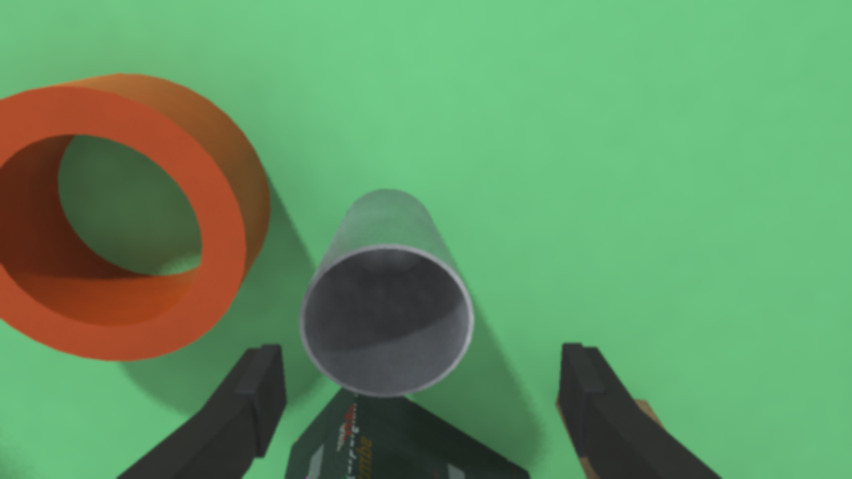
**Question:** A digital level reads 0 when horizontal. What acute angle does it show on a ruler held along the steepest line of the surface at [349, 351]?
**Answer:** approximately 86°

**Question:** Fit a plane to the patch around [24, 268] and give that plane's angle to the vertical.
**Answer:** approximately 0°

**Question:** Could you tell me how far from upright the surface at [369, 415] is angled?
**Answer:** approximately 0°

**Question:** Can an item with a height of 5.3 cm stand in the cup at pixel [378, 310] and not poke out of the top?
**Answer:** yes

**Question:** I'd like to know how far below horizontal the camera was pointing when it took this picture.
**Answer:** approximately 68°

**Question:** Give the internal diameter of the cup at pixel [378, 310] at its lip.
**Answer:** approximately 5.4 cm

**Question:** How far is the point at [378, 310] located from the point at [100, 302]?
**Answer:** approximately 11.6 cm

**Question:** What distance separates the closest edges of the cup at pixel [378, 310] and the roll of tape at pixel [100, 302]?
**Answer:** approximately 2.9 cm

